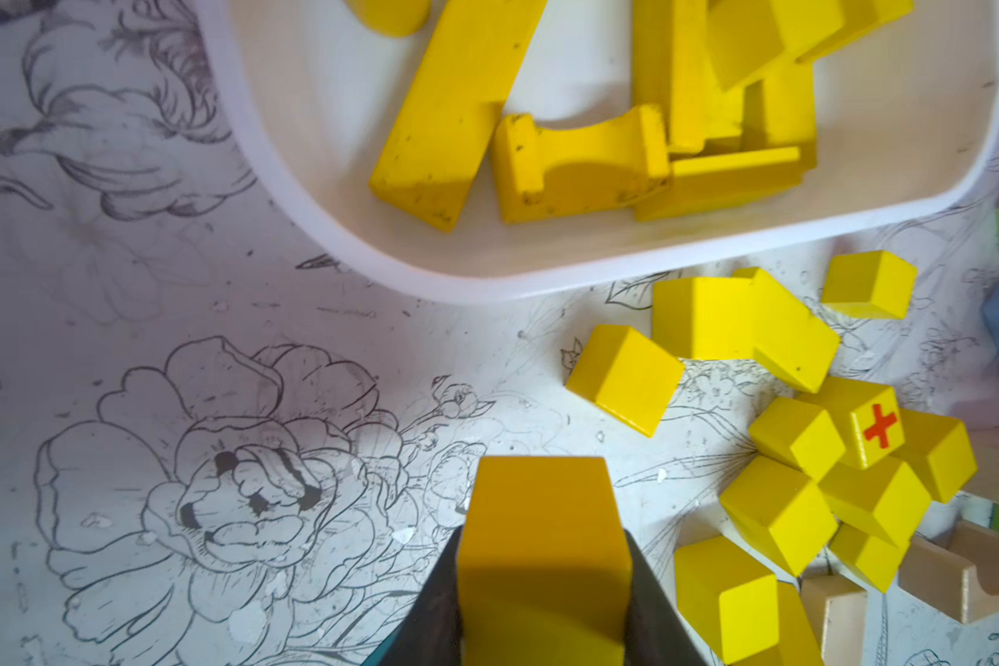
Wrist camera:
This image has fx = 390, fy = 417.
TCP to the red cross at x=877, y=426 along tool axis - 7.9 centimeters.
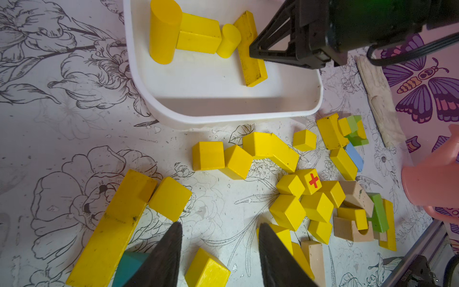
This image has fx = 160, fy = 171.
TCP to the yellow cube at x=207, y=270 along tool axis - 2.3 centimeters.
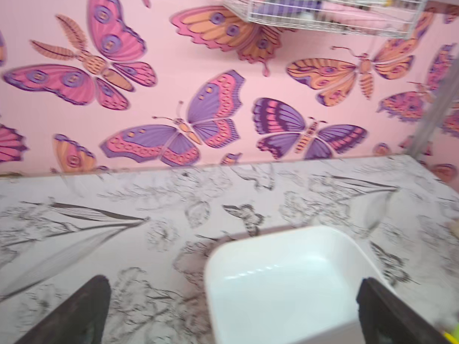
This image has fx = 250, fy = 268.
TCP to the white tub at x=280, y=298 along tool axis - 17.7 centimeters.
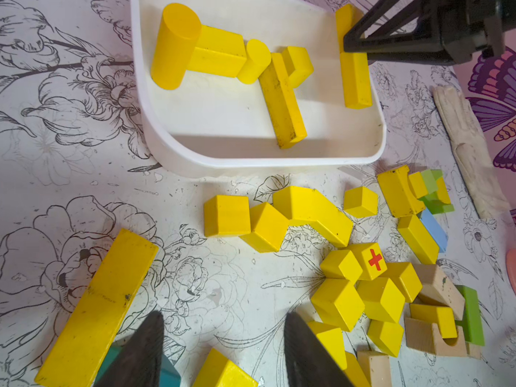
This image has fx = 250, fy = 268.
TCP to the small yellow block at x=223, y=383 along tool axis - 2.8 centimeters.
